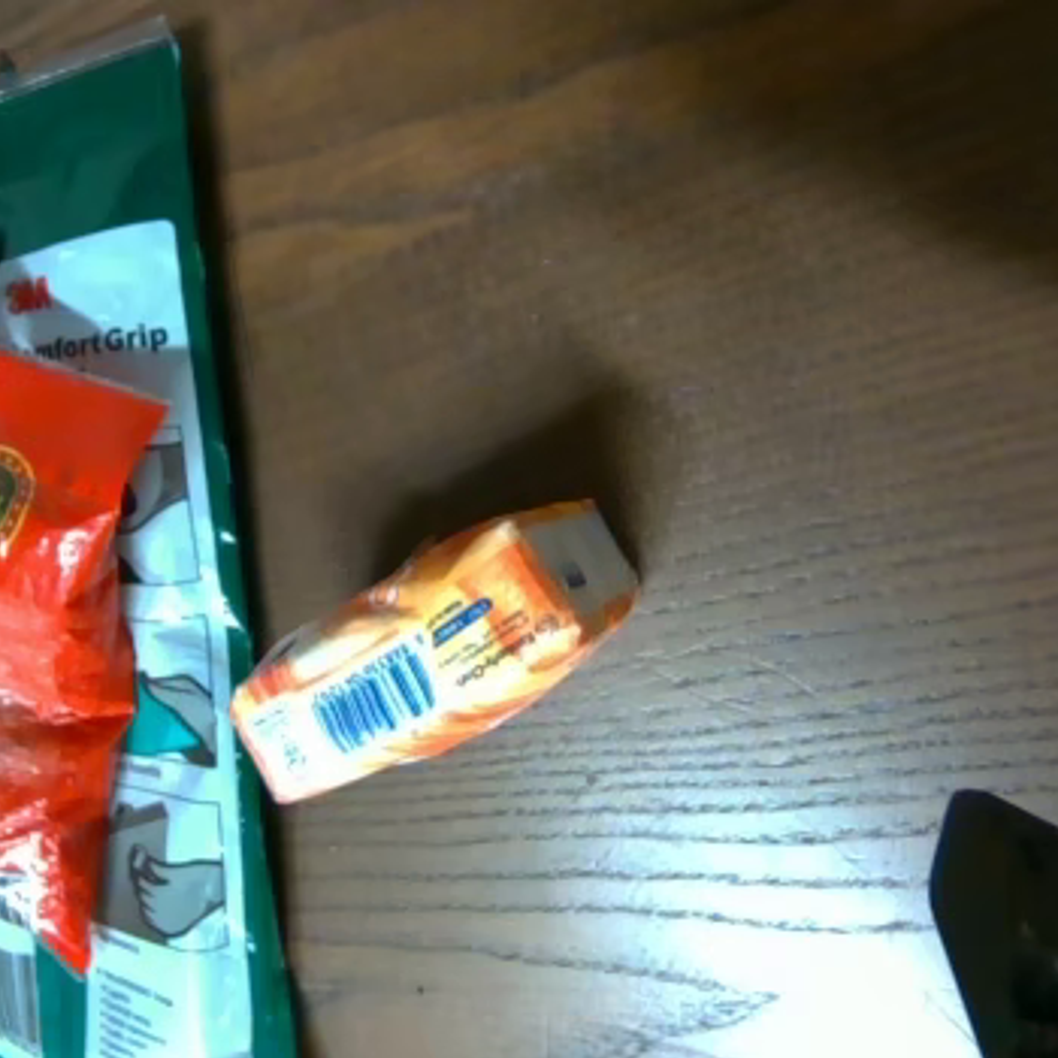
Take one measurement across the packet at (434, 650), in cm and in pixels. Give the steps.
Real span: about 3.2 cm
Opposite edges: (392, 579), (482, 733)
Span in pixels = sqrt((482 - 392)^2 + (733 - 579)^2) = 178 px
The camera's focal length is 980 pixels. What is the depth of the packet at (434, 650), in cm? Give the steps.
Depth = focal length * real span / span in pixels = 980 * 3.2 / 178 = 17.6 cm
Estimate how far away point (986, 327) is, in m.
0.177
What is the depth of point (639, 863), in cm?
21.9
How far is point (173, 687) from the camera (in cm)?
24.6
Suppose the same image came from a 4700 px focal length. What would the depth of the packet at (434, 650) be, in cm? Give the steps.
Depth = focal length * real span / span in pixels = 4700 * 3.2 / 178 = 84.5 cm
